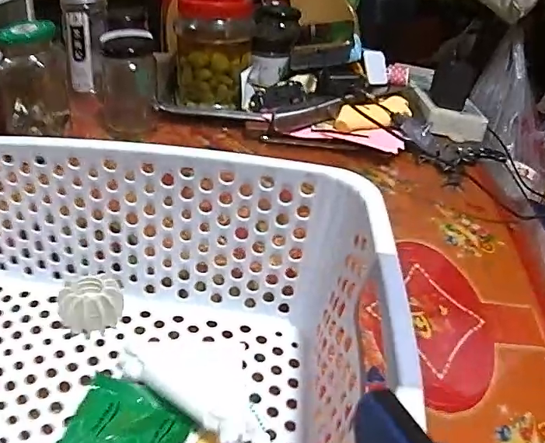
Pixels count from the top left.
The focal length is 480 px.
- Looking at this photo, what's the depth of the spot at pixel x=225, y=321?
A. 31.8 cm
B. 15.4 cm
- A
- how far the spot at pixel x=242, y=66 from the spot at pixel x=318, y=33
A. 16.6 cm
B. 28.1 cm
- A
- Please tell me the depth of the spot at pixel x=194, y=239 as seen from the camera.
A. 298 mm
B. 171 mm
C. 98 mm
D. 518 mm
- A
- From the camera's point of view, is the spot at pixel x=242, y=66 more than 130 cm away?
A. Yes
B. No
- B
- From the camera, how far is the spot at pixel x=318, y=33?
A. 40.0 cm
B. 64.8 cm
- B
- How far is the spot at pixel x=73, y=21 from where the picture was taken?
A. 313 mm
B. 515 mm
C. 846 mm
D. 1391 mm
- B
